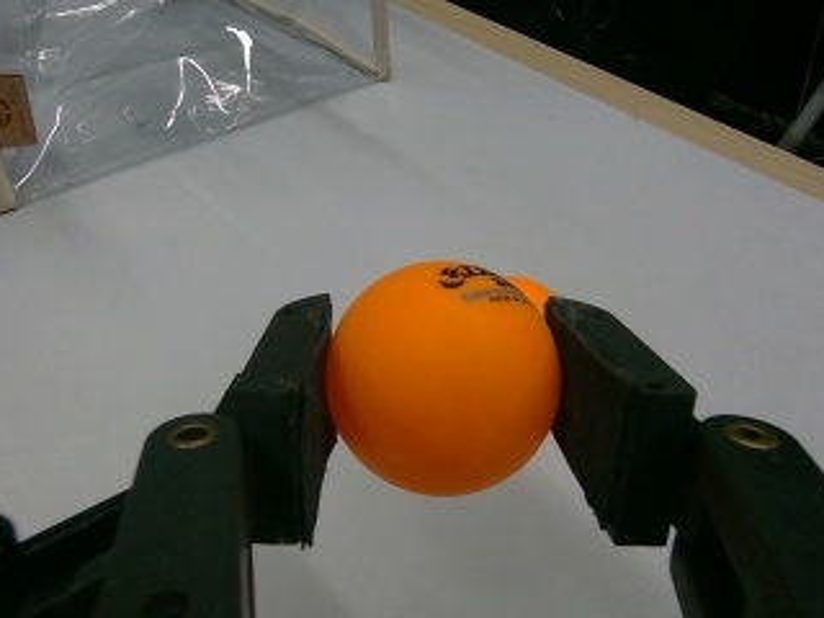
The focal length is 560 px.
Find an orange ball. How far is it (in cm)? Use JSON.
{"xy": [441, 356], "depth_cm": 7.8}
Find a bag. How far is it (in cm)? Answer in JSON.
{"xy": [50, 91], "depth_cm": 33.2}
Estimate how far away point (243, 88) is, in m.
0.354
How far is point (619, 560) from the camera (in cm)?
17.0
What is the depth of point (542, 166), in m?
0.321
